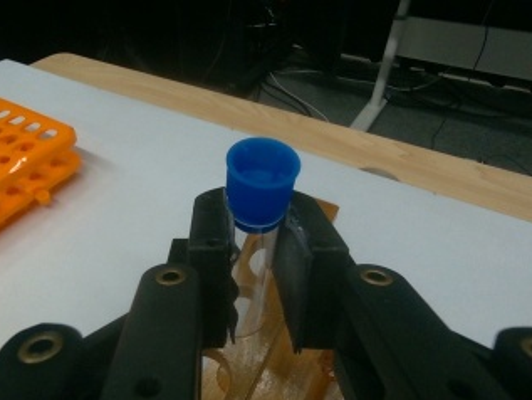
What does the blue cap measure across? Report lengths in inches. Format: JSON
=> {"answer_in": 0.5}
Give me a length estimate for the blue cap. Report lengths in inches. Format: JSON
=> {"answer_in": 0.8}
